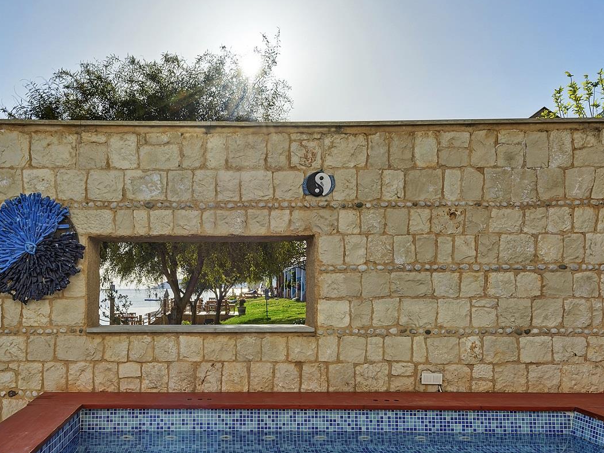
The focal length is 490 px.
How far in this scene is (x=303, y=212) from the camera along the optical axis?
16.3 feet

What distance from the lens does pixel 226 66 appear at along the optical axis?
8.86 m

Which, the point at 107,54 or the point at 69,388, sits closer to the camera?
the point at 69,388

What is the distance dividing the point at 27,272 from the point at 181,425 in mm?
2077

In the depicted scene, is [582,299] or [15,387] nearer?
[15,387]

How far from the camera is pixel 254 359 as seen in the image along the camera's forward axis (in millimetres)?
4720

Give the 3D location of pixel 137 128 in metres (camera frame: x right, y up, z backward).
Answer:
(-1.63, 0.95, -4.71)

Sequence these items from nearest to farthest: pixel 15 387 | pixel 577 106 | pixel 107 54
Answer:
pixel 15 387, pixel 107 54, pixel 577 106

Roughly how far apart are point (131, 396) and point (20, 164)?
8.18 feet

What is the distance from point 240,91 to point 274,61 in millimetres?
823

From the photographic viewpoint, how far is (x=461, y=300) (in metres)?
5.16

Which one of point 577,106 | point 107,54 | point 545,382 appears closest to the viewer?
point 545,382

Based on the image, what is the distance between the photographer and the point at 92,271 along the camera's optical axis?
15.2 ft

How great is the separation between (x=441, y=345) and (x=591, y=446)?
1378 mm

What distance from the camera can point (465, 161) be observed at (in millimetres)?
5300

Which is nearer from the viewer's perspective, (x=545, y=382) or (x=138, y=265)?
(x=545, y=382)

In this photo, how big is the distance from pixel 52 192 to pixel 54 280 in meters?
0.87

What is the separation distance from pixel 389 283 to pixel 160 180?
248cm

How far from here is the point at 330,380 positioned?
15.9ft

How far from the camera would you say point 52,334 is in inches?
169

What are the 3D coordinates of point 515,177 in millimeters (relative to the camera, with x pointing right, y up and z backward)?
(1971, 425, -5378)

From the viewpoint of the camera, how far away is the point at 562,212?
213 inches

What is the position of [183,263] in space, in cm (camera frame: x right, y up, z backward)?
(-222, -67, -873)
